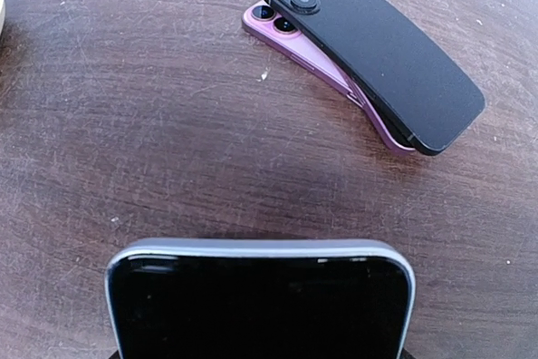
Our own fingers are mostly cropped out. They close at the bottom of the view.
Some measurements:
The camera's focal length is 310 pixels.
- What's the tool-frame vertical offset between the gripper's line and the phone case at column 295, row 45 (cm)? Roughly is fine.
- Up 10 centimetres
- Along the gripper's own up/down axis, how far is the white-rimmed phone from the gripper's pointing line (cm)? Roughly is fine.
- Up 3 centimetres
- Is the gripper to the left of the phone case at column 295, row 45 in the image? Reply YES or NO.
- YES
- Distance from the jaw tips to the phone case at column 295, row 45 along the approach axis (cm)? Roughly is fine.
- 12 centimetres
